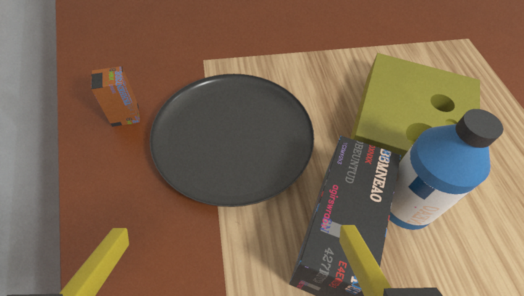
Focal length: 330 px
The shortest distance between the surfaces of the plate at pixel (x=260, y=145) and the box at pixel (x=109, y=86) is 25 mm.
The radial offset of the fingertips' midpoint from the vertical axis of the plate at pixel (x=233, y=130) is 196 mm.
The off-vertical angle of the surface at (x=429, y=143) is 33 deg.
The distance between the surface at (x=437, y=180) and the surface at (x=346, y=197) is 78 mm.
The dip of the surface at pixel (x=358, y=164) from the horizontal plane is 0 deg.
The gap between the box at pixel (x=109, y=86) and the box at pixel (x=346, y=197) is 250 mm.
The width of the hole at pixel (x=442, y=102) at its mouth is 30 mm.
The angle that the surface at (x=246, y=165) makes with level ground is 0 deg.
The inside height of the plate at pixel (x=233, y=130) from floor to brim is 13 mm.
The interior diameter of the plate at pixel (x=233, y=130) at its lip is 203 mm.
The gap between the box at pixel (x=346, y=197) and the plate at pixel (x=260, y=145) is 23 mm.
